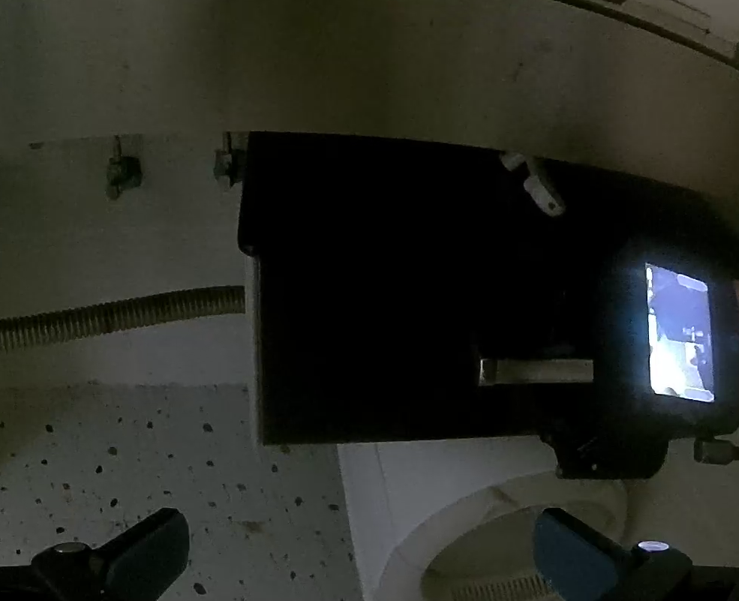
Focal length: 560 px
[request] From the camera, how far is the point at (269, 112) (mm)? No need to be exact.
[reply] 202mm
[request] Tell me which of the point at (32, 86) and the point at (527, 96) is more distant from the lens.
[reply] the point at (527, 96)
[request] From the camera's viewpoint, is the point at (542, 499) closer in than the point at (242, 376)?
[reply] yes
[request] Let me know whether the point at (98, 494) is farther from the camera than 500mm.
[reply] yes
